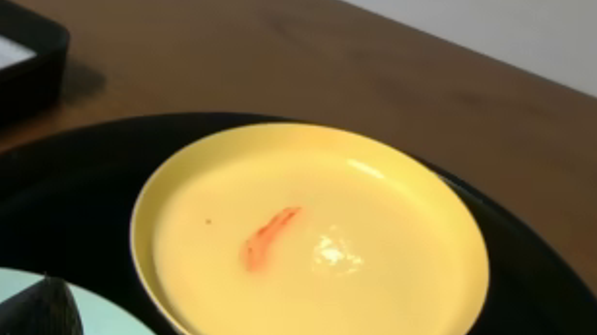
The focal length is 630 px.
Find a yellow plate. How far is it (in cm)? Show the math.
Location: (309, 250)
Edge pixels: (132, 229), (484, 287)
Span in pixels = sqrt((484 - 132)**2 + (287 - 229)**2) = 357 px
Actual span ~ 18.1 cm
Distance = focal length * actual span / span in pixels = 630 * 18.1 / 357 = 31.9 cm
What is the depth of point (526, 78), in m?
0.603
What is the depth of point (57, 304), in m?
0.090
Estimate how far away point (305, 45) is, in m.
0.558
